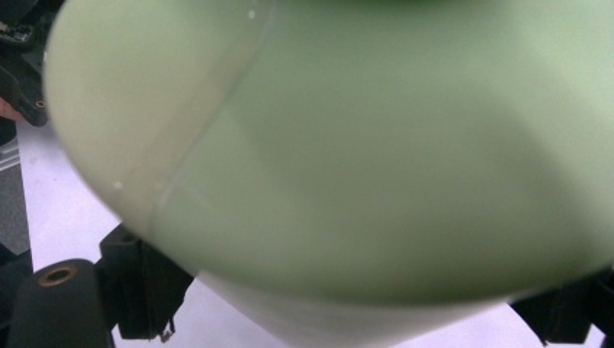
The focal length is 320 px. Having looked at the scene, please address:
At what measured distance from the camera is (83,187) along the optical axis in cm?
23.9

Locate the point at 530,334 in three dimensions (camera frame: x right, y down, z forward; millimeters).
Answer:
(127, 91, 177)

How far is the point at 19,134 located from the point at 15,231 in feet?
3.219

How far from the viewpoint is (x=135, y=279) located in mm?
68

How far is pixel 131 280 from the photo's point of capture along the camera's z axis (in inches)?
2.68

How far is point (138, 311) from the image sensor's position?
69 mm

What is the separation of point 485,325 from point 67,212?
289 millimetres

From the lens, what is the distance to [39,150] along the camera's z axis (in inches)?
10.29

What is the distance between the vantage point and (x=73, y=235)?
21.9 cm

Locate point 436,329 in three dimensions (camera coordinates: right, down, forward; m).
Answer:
(0.075, 0.090, 0.179)

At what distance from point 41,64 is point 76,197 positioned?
0.326 feet

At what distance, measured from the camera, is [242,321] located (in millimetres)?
186

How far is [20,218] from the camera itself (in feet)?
3.259

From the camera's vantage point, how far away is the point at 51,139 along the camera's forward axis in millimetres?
267

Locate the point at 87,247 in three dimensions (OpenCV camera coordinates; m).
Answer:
(-0.150, 0.050, 0.214)

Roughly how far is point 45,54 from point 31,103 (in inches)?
1.88
